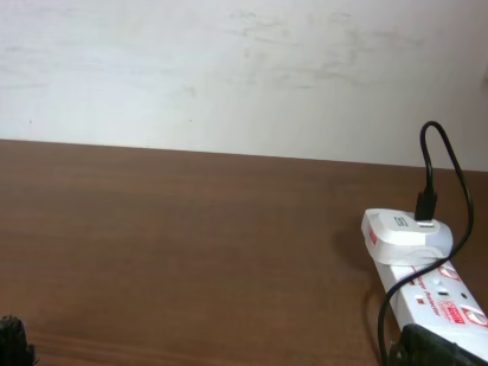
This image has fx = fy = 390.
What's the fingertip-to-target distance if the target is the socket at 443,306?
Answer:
roughly 28.3cm
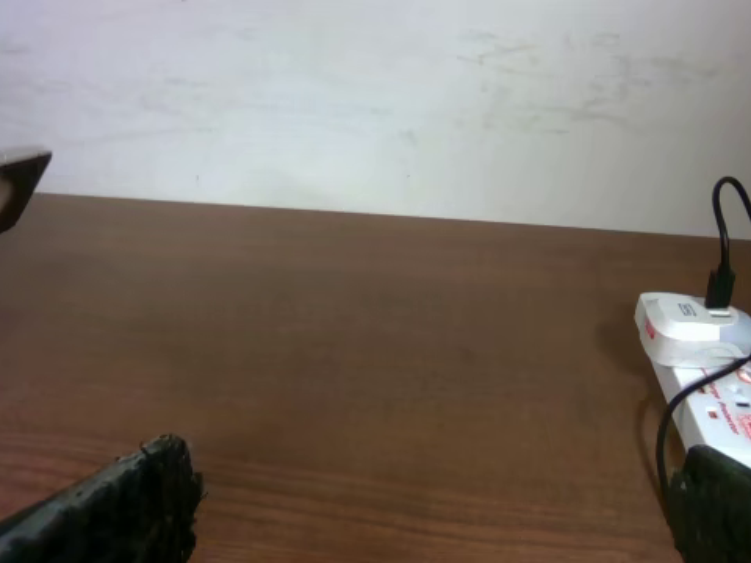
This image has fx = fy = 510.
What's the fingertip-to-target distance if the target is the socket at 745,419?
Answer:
roughly 28.5cm
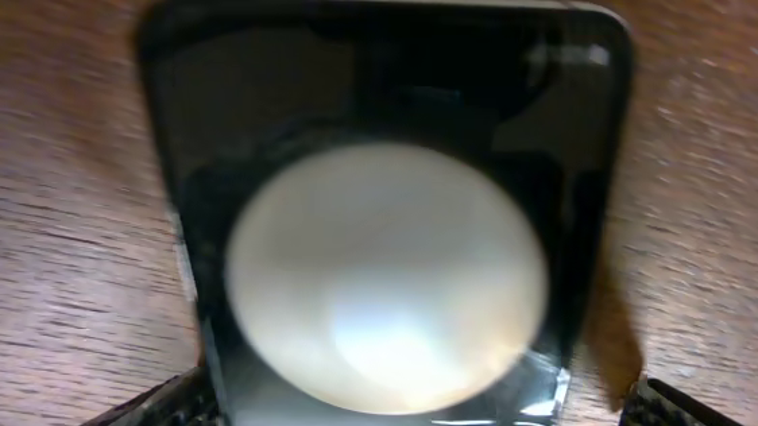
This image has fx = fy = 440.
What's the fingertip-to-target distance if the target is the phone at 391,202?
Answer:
roughly 4.6cm
